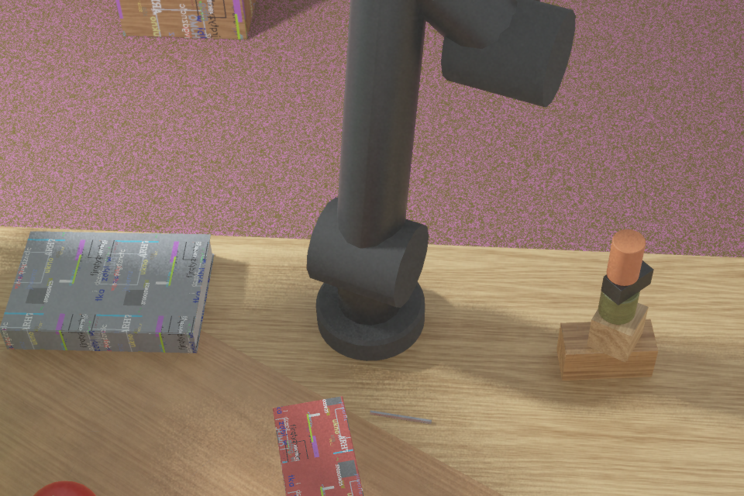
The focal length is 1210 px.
camera to the block at (617, 335) distance pls
Answer: About 1.23 m
How far from the book at (109, 292) is the block at (617, 335)?
Answer: About 0.56 m
Which is the closer of the two, the book at (109, 292) or the cylinder at (625, 257)?
Answer: The cylinder
